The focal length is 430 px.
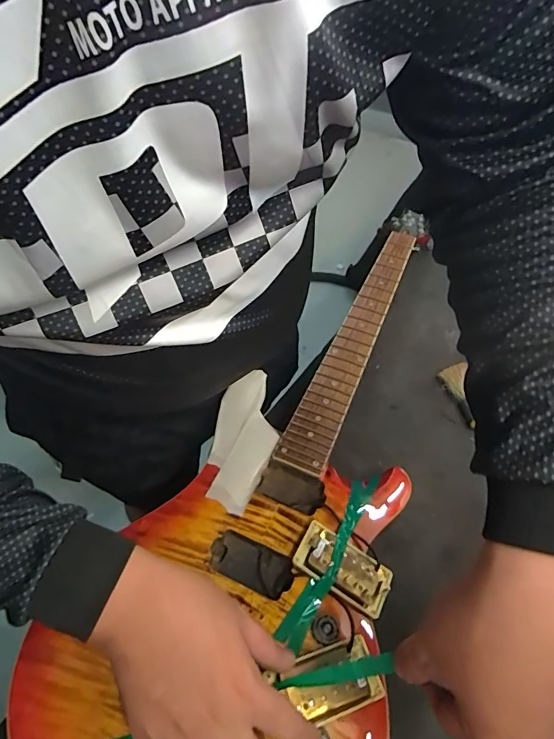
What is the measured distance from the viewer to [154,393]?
368mm

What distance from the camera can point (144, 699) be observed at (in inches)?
10.84

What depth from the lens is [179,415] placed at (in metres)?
0.518

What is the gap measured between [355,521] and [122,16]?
42.5 centimetres

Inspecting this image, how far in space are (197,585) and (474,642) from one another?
0.181 metres

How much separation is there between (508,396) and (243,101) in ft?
0.654

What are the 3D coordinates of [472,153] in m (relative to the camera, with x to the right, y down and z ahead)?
(0.113, -0.125, 0.250)

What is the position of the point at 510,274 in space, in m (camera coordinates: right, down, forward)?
(0.136, -0.055, 0.251)

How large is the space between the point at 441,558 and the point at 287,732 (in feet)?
0.811

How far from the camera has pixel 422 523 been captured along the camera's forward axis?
1.616ft

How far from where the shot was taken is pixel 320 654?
361mm

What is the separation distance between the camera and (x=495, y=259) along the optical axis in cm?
25.9

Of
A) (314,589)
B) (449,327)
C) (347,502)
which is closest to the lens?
(314,589)

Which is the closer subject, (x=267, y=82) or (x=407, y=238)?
(x=267, y=82)

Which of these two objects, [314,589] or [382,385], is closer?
[314,589]

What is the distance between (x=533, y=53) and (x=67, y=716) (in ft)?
1.767

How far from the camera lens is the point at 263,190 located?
0.792 ft

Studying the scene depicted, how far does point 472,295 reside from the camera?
283 millimetres

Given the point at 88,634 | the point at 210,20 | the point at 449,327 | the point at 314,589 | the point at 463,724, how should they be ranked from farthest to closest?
the point at 449,327, the point at 314,589, the point at 88,634, the point at 463,724, the point at 210,20

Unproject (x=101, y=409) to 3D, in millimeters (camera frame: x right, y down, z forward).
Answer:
(-193, 44, 474)

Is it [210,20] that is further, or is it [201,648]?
[201,648]

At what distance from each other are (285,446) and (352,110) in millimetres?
353

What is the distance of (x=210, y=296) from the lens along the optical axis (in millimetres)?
274
